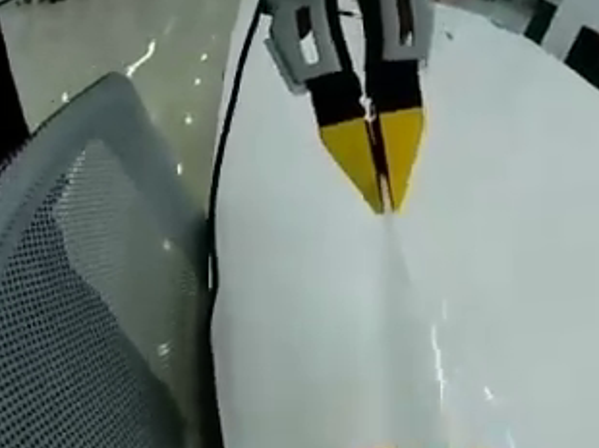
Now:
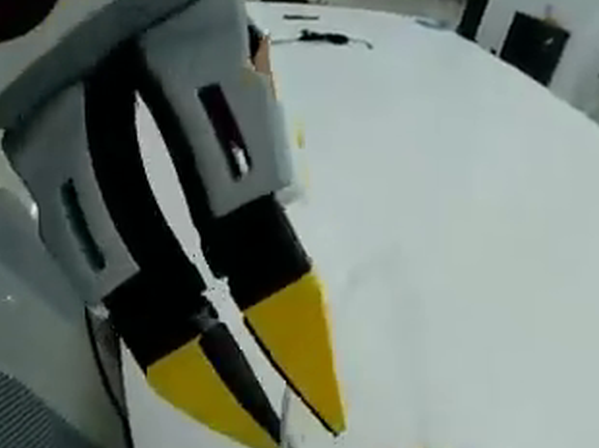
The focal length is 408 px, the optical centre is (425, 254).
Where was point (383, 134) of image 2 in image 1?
[465, 112]
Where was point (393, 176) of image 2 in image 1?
[475, 149]
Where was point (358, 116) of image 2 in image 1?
[441, 94]
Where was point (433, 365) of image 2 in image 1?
[511, 312]
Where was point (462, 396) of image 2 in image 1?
[536, 344]
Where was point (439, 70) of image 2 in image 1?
[512, 67]
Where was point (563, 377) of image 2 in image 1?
out of view
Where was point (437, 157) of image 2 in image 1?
[514, 140]
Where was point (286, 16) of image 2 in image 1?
out of view
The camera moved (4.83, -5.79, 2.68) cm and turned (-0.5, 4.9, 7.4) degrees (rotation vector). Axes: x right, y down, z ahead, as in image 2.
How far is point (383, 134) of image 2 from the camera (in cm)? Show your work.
Same point in image 1: (465, 112)
Lens distortion: too large to triangulate
Estimated depth ≈ 65.4 cm
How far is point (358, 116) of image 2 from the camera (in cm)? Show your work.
Same point in image 1: (441, 94)
Lens distortion: too large to triangulate
Estimated depth ≈ 68.1 cm
